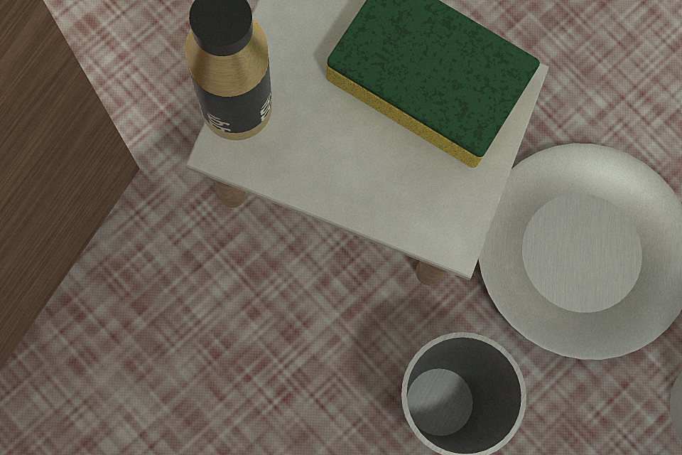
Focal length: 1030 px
1. distance camera point x=442, y=14
[inches] Just the number.
24.0
2. Need depth of the plate seen at x=585, y=252 from the camera. [inches] Just the number.
28.1
3. Distance of the bottle seen at x=229, y=67 from the lens? [inches] Just the number.
20.3
4. What is the true 3D distance from the bottle seen at x=229, y=67 to the cup seen at x=463, y=394? [inches] Just the number.
11.6
5. I'd like the distance from the camera to the cup seen at x=463, y=394. [inches] Just the number.
27.2
6. Which of point x=278, y=87 and point x=70, y=80 is at the front, depth-wise?
point x=70, y=80
7. the depth at point x=582, y=160? [inches] Just the number.
28.2
